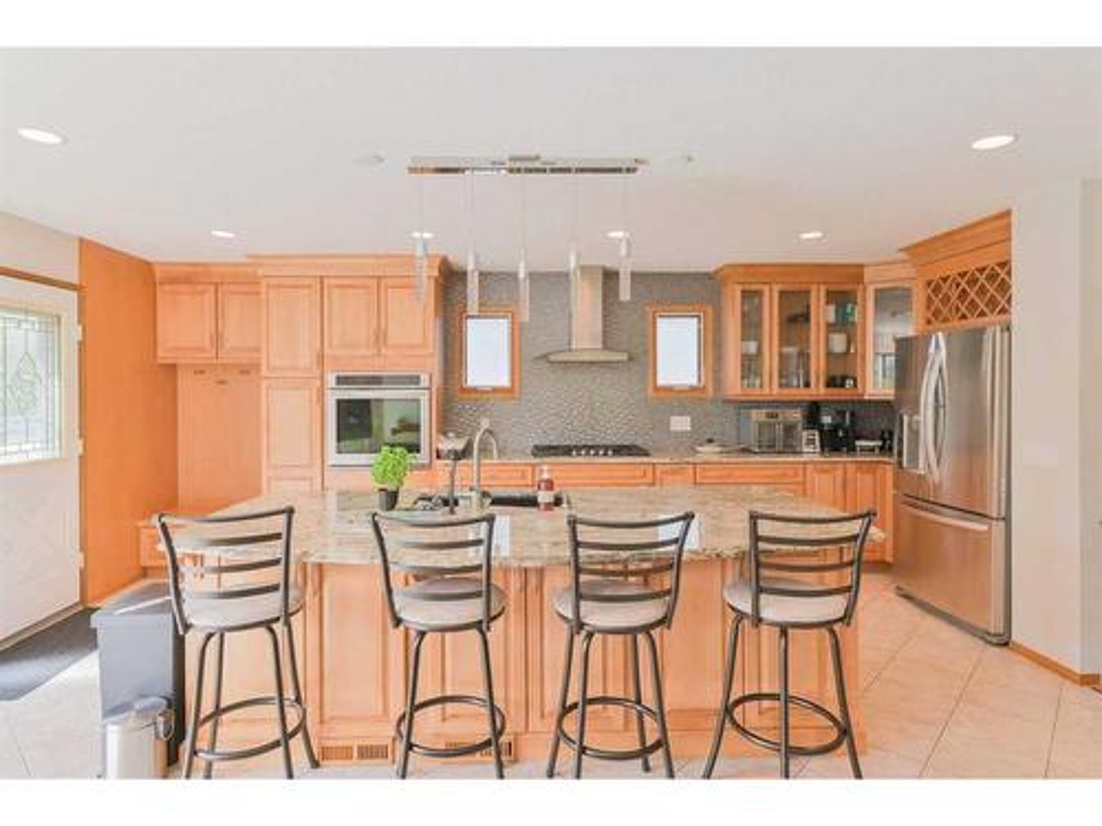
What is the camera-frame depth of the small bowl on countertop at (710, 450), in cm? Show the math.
Opposite edges: (695, 449), (729, 449)
True span across the line of sight ≈ 28.2 cm
Apparent span = 729 − 695 = 34 px
Focal length ≈ 650 px
Distance = focal length × true span / apparent span = 650 × 28.2 / 34 = 539.1 cm
